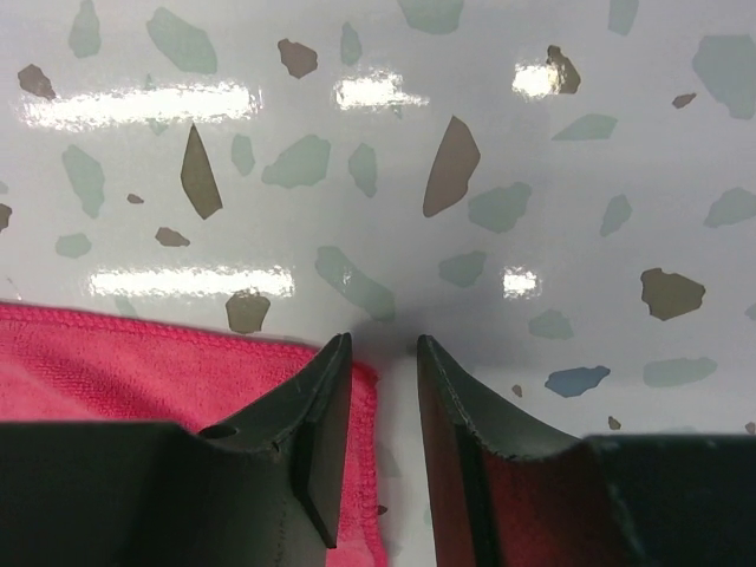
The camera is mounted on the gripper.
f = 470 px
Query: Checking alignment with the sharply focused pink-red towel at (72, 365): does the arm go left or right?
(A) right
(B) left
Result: (B)
